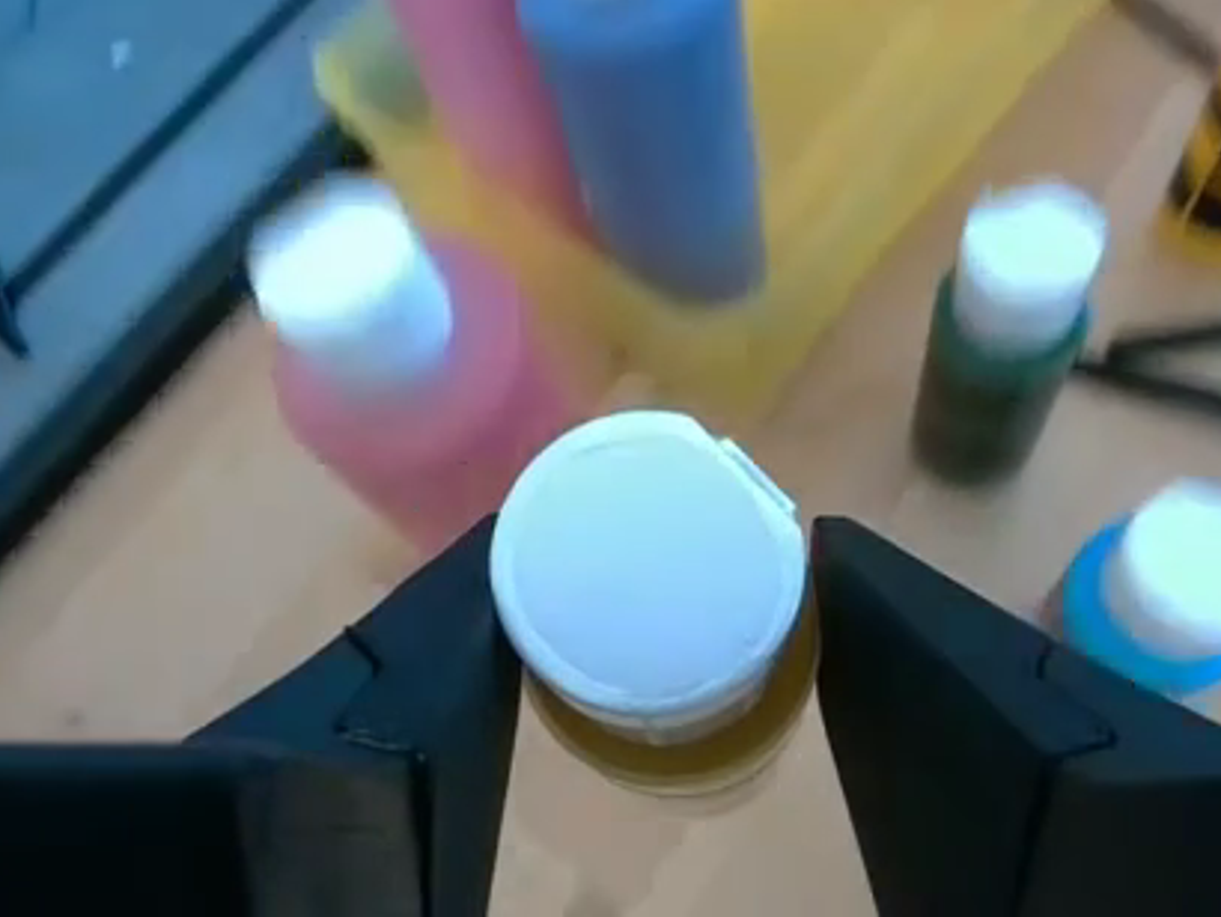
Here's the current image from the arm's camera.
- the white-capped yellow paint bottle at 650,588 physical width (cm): 2.7
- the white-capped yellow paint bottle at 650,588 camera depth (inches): 3.3
